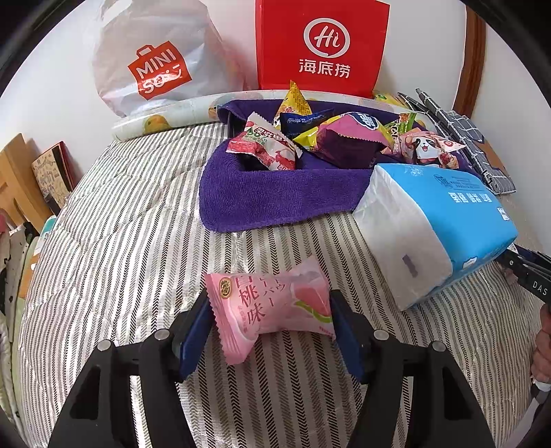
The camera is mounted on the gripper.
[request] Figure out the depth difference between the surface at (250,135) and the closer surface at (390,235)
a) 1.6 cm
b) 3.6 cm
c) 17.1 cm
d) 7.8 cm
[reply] b)
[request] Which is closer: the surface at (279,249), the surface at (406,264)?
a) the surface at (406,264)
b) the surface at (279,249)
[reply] a)
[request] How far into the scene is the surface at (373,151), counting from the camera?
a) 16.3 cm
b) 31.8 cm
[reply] a)
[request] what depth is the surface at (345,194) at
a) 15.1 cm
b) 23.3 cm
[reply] a)
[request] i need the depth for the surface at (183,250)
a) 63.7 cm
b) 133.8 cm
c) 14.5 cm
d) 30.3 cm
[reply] c)
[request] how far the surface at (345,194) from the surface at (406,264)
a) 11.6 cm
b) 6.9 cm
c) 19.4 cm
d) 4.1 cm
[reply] b)
